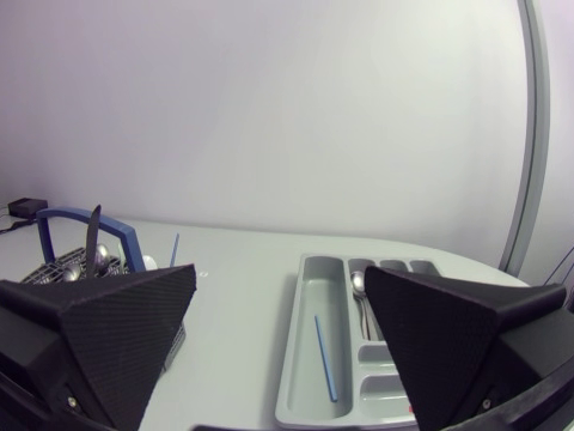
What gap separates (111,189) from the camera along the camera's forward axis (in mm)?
822

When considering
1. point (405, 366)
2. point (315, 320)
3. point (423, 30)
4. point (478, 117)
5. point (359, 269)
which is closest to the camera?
point (405, 366)

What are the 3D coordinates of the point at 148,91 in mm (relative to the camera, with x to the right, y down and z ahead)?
(-433, -383, 707)

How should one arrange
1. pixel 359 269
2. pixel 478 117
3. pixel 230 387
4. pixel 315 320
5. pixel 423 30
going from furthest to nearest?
pixel 478 117 > pixel 423 30 > pixel 359 269 > pixel 315 320 > pixel 230 387

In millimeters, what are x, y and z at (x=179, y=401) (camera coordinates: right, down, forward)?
(-130, 232, 259)

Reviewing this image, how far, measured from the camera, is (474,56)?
1.929 feet

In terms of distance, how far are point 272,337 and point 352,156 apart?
1.730 ft

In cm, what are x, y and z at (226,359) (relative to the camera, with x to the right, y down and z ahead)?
(-8.5, 20.6, 34.2)

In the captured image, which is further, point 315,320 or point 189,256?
point 189,256

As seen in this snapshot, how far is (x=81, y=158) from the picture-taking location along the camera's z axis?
2.611 ft

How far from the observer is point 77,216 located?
0.250 m

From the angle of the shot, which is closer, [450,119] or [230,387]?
[230,387]

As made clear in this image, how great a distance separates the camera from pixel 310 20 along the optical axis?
0.612 m

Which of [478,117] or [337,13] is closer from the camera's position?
[337,13]

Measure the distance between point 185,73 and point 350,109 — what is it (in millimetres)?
492

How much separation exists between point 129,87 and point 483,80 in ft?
3.740

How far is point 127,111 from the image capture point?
0.731m

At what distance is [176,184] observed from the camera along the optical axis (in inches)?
31.32

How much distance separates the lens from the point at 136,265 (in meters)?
0.244

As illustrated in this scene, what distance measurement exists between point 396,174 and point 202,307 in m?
0.612

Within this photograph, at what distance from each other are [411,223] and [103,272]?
0.791 m

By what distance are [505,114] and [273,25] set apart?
78.4 cm

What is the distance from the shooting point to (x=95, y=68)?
2.252 ft
